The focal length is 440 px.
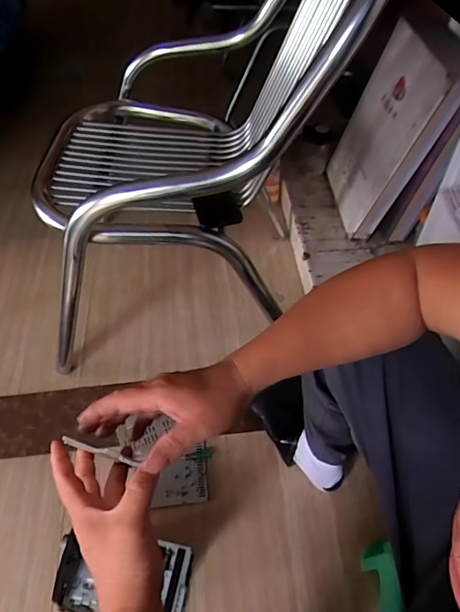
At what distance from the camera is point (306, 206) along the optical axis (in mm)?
1354

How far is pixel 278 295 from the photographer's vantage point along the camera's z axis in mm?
1254

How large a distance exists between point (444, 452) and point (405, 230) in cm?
81.6

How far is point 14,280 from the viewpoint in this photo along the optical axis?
48.79 inches

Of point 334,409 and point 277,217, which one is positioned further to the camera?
point 277,217

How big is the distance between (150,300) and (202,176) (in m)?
0.587

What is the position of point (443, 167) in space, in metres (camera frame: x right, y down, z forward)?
(0.501, -0.325, 1.054)

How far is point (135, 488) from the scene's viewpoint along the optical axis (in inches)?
14.31

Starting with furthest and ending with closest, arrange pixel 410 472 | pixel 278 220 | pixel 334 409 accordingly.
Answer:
pixel 278 220, pixel 334 409, pixel 410 472

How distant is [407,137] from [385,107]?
0.186 meters

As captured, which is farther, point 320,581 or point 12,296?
point 12,296

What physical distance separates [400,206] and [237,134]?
0.452 meters

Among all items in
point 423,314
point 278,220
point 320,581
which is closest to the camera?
point 423,314

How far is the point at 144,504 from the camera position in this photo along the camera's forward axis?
1.174 feet

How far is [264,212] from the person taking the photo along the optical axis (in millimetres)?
1390

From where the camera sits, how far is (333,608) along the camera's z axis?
30.01 inches

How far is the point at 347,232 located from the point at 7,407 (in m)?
0.983

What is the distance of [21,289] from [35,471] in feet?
1.812

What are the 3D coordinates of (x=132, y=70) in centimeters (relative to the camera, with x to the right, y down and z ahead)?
(-23.8, -57.8, 108.8)

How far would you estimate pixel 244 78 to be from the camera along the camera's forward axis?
1.902 metres

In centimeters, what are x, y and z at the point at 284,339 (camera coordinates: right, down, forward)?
(5.4, 3.3, 44.8)

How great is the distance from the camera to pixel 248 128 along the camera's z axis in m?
1.076

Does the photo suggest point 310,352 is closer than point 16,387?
Yes
